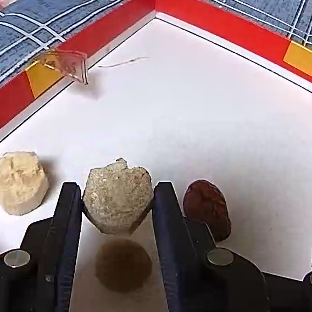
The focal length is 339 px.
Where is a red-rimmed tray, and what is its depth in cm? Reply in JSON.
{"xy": [240, 34], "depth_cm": 22.9}
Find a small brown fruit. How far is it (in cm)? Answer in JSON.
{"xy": [123, 264], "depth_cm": 13.4}
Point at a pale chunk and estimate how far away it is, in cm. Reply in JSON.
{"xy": [18, 182], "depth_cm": 14.6}
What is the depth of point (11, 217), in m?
0.149
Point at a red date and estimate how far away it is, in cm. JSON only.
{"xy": [208, 208], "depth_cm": 14.0}
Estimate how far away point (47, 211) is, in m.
0.152
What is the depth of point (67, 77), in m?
0.206
